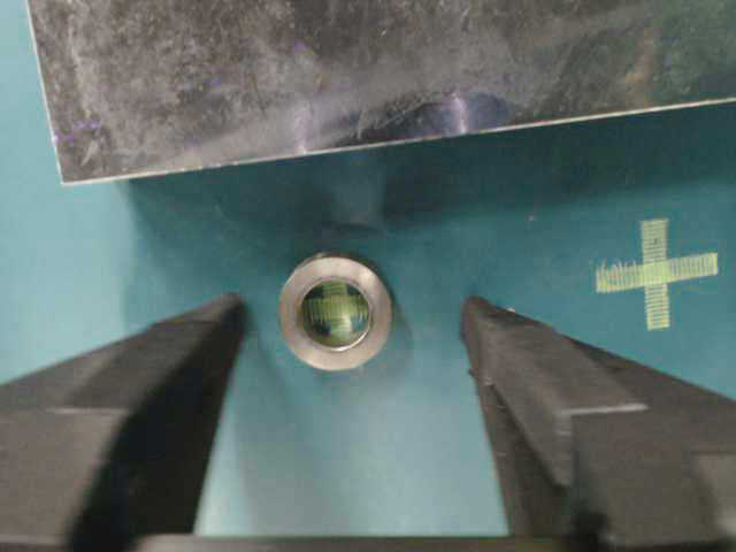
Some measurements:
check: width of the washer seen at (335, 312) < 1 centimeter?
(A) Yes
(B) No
B
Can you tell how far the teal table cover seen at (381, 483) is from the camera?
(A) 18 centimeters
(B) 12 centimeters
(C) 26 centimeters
A
